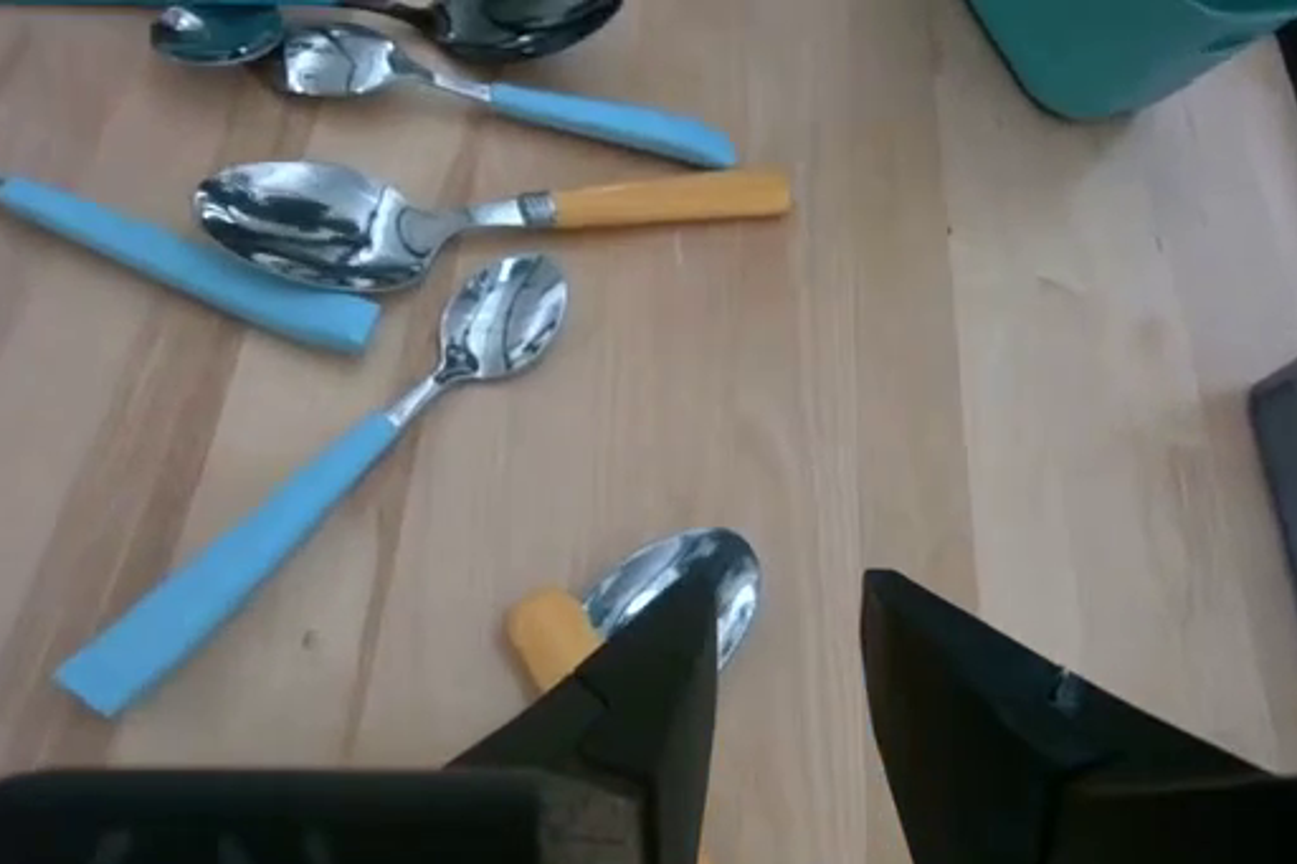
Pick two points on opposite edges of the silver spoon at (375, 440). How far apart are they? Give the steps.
True size ~ 15.4 cm
Opposite edges: (91, 709), (559, 267)
Size in the image = sqrt((559 - 91)**2 + (709 - 267)**2) = 644 px
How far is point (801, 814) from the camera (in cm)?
22.6
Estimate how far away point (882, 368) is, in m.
0.297
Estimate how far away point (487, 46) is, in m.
0.262
